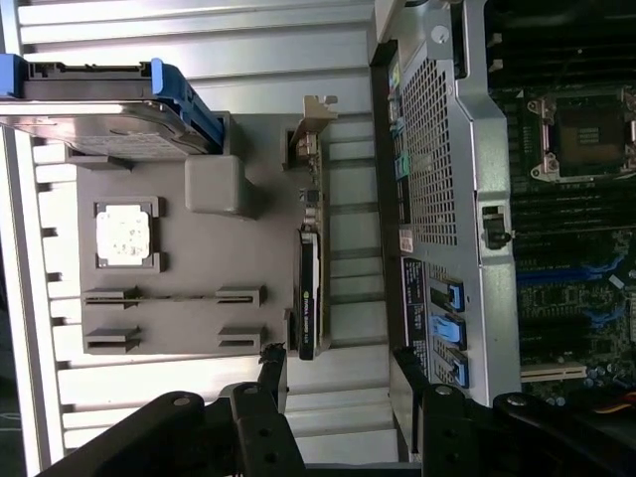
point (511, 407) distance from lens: 3.8 in
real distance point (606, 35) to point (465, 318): 11.6 in
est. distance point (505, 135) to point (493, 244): 2.0 in
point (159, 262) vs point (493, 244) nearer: point (493, 244)
